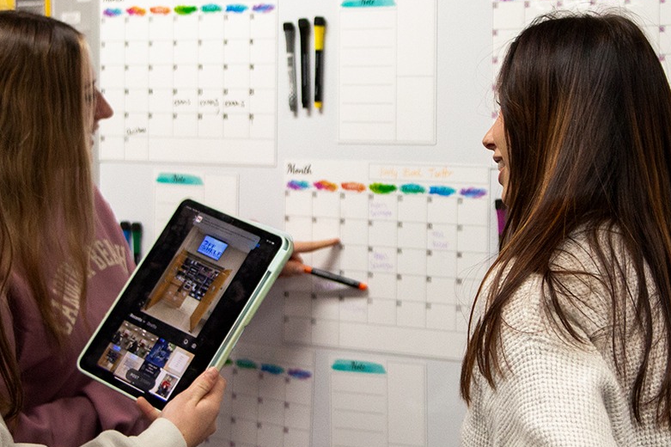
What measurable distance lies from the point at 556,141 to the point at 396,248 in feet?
1.92

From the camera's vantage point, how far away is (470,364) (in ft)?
3.06

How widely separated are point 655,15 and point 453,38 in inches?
11.6

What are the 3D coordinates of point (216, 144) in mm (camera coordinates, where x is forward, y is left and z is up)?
(1602, 206, 136)

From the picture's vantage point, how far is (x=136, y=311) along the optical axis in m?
1.31

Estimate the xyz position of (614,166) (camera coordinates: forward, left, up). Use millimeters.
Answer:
(936, -271, 56)

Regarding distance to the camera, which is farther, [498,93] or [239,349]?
[239,349]

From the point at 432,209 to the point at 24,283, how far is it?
0.66 metres

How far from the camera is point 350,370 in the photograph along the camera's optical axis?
1.53m

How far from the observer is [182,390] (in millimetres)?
1271

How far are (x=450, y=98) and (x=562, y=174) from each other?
59 centimetres

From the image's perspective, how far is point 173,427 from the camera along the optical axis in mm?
1080

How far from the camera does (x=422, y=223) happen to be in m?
1.50

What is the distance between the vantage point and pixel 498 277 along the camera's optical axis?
92 cm

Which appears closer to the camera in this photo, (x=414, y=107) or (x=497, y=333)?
(x=497, y=333)

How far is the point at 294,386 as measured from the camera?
1.55m

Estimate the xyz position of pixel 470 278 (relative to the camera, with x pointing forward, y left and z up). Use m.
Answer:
(1.49, -0.21, -0.09)

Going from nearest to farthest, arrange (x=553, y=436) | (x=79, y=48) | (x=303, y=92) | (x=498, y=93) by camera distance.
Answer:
(x=553, y=436), (x=498, y=93), (x=79, y=48), (x=303, y=92)

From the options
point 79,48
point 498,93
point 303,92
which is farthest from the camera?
point 303,92

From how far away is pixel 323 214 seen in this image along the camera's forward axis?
1.55 m

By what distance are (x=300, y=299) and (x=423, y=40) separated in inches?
18.3

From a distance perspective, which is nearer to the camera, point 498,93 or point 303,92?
point 498,93

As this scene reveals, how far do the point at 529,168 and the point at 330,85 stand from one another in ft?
2.04
